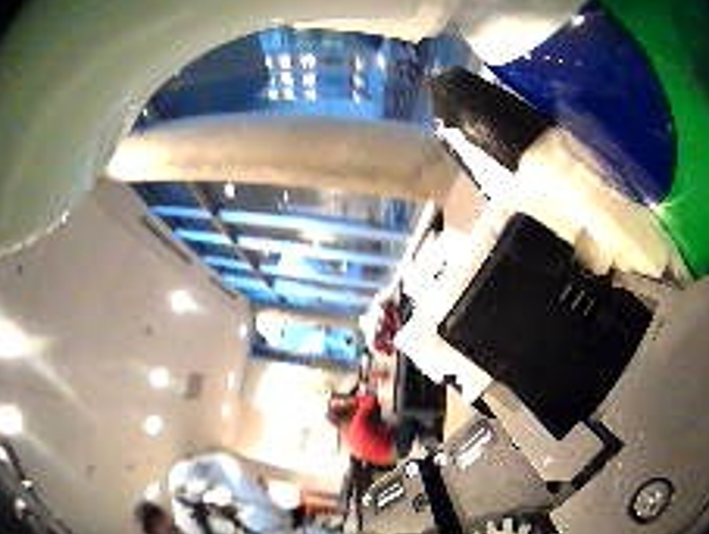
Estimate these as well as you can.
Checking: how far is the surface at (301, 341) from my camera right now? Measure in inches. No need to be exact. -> Somewhere near 241 inches.
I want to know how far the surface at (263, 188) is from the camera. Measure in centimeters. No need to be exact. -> About 312 centimeters.
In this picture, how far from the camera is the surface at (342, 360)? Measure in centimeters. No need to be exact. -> Roughly 603 centimeters.
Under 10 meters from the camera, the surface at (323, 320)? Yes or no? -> Yes.
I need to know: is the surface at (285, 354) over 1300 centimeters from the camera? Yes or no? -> No.
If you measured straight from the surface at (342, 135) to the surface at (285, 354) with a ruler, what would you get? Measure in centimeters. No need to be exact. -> That's roughly 592 centimeters.
